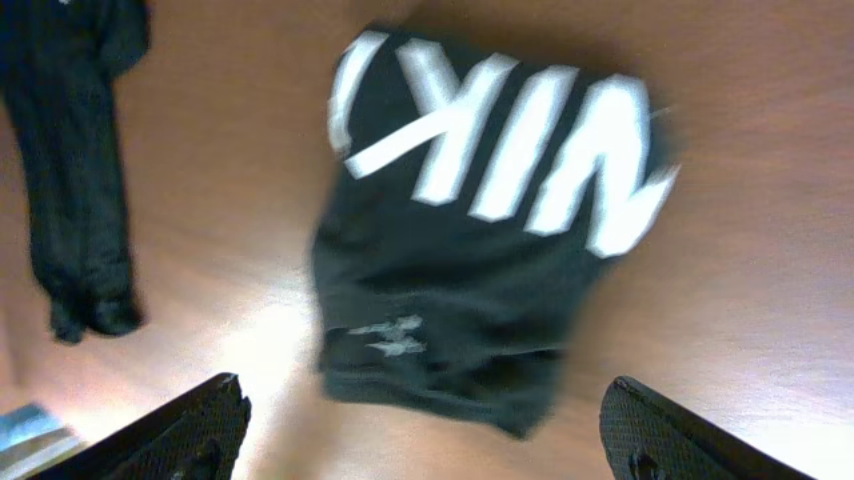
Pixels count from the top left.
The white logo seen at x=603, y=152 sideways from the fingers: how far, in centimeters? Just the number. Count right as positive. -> 9.4
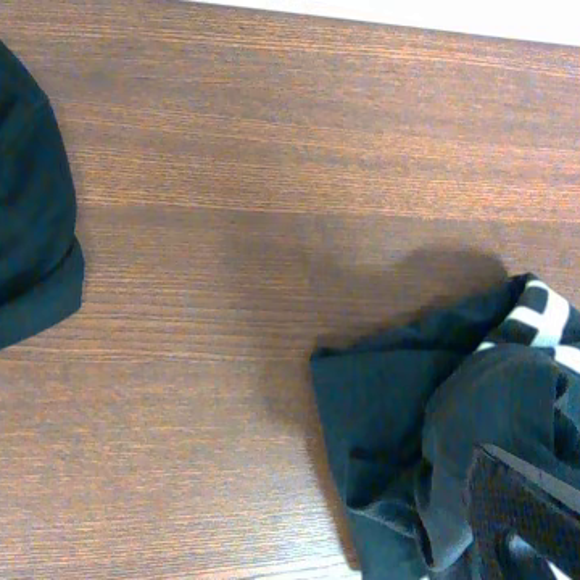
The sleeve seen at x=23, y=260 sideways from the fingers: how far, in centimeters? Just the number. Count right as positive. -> -11.8
